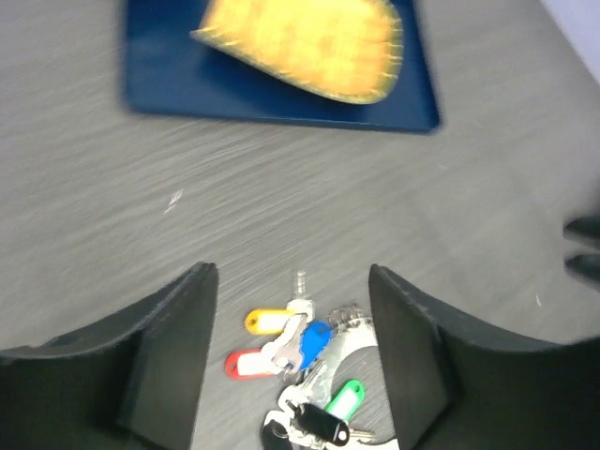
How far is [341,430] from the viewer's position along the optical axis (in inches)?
12.15

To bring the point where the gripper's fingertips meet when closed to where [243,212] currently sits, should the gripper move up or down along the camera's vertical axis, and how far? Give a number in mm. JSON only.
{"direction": "up", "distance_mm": 32}

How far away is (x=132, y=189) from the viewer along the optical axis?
1.092 ft

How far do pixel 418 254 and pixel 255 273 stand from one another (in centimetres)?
17.7

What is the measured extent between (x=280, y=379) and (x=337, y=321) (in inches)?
2.94

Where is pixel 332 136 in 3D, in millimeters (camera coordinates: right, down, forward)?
(35, -100, 408)

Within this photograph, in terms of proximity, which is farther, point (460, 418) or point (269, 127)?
point (269, 127)

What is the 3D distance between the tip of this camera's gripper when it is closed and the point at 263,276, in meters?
0.198

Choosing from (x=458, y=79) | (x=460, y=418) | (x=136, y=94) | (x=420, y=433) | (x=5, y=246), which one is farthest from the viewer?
(x=458, y=79)

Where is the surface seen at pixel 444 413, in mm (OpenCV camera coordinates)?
(32, 41, 80)

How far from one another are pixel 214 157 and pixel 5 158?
0.576 ft

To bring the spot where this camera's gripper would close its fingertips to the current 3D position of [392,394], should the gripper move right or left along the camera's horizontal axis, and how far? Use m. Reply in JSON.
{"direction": "right", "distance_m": 0.035}

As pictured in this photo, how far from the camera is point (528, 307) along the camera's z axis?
1.364 feet

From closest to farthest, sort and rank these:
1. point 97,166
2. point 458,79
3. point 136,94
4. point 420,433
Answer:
point 420,433 < point 97,166 < point 136,94 < point 458,79

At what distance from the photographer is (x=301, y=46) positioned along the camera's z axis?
0.421 meters

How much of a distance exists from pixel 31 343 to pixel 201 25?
13.67 inches

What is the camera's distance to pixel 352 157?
408mm

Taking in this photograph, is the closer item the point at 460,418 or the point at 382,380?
the point at 460,418

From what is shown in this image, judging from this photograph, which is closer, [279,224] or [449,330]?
[449,330]

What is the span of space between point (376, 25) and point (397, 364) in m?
0.431

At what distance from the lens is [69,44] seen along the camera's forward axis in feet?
1.165

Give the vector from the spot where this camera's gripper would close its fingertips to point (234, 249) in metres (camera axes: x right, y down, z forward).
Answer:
(-0.058, 0.003, 0.194)

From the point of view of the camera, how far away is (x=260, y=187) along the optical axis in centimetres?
36.8

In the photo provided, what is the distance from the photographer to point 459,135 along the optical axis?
462 mm

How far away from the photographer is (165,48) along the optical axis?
381mm

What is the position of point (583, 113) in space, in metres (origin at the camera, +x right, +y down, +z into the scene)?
(0.422, -0.169, 0.543)

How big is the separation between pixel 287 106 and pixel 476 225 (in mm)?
257
